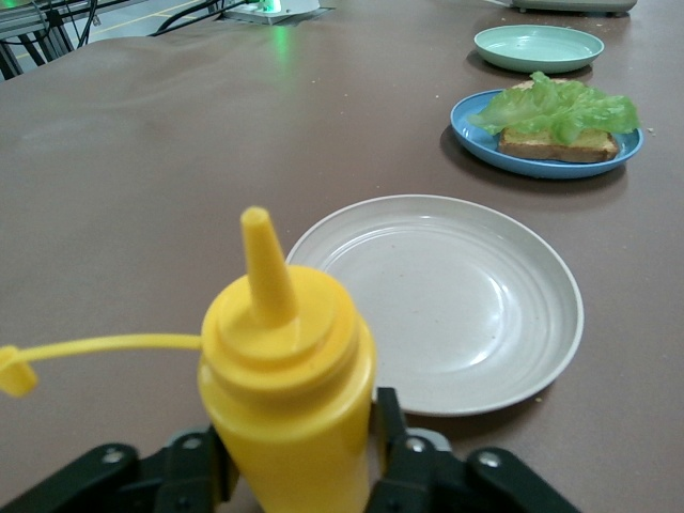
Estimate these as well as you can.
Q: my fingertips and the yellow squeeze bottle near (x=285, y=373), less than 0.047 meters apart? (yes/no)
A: No
